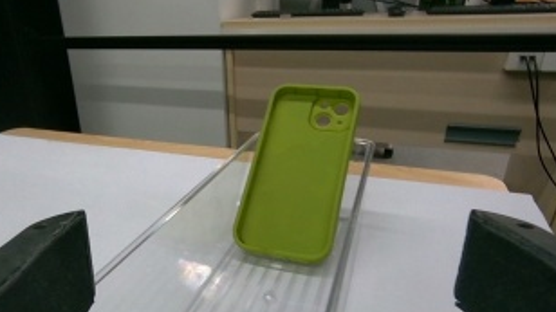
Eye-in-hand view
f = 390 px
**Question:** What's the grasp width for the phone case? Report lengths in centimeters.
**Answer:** 7

